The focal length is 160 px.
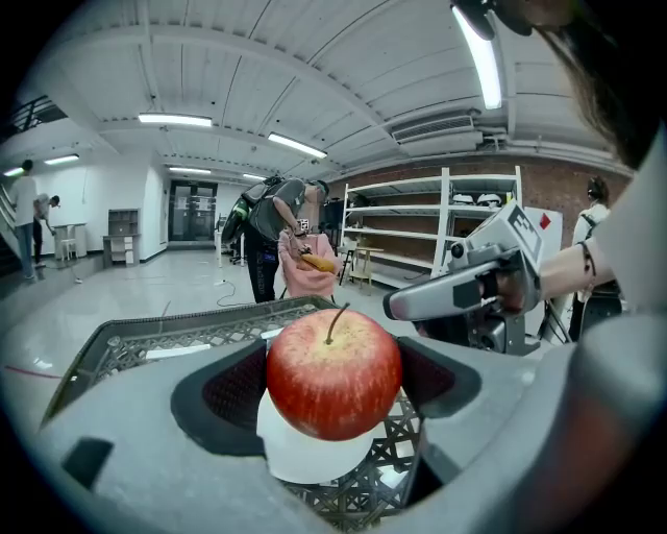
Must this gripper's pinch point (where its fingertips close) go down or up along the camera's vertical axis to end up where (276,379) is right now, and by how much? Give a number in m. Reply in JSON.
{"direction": "down", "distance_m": 0.029}

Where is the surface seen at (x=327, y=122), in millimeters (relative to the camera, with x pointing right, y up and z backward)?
(-116, 2600, -2345)

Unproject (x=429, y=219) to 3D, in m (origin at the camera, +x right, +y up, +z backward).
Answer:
(1.816, 0.821, -2.664)

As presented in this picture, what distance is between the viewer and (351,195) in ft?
11.63

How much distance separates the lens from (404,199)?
301.7 centimetres

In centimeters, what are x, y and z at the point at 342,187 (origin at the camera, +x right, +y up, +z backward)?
(24.4, 221.7, -434.7)

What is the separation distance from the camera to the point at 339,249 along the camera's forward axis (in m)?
3.35

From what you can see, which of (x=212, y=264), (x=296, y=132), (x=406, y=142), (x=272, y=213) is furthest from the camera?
(x=212, y=264)

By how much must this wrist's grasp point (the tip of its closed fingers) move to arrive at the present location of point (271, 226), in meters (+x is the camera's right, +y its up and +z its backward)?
(-0.520, 0.349, -1.115)

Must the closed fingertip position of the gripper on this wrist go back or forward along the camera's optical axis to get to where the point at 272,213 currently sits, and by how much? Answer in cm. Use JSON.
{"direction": "forward", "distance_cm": 109.2}

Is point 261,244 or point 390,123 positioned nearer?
point 261,244

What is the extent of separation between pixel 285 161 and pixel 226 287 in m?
3.95

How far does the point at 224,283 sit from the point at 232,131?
10.081ft

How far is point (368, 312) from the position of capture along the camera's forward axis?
1936 mm

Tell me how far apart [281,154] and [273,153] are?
0.752ft

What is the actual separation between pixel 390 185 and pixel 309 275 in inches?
90.06

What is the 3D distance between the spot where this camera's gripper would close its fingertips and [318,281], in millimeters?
1456

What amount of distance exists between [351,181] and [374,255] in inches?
92.31

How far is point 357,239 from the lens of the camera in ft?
11.16

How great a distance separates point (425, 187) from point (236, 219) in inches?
114.75

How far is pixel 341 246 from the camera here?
3.57m

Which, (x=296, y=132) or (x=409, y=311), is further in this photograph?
(x=296, y=132)

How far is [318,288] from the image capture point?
155.9 centimetres

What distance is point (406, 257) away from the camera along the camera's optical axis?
302.5cm

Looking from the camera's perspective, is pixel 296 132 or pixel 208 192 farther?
pixel 208 192

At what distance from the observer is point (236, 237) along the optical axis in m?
1.26

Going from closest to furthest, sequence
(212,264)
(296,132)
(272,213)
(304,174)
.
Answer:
(272,213) → (296,132) → (212,264) → (304,174)
